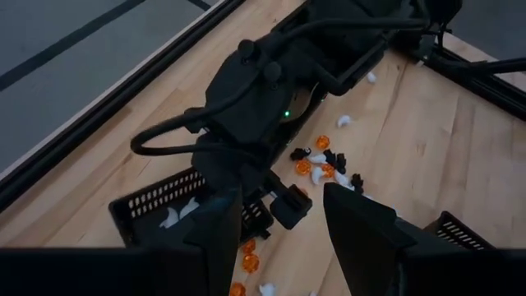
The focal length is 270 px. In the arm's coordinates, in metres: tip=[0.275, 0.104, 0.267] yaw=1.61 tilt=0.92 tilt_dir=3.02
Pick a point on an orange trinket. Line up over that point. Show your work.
Orange trinket: at (251, 260)
Where the gripper would land: (229, 277)
Gap right in the image ≈ 0.027 m
Gap up in the image ≈ 0.020 m
Image right, in the arm's axes = (cos(yaw), sin(yaw)) = (cos(1.61), sin(1.61)) = (-0.039, 0.999)
Image up, in the arm's axes = (-sin(yaw), cos(yaw)) = (-0.999, -0.039)
Move = gap right · image right + gap up · image up = 0.027 · (-0.039, 0.999) + 0.020 · (-0.999, -0.039) = (-0.021, 0.026) m
Target = tip + move = (0.275, 0.104) + (-0.021, 0.026) = (0.254, 0.130) m
Distance to move = √((-0.021)² + 0.026²) = 0.033 m
Lined up to begin with (within 0.02 m)? 0.033 ≥ 0.02, so no
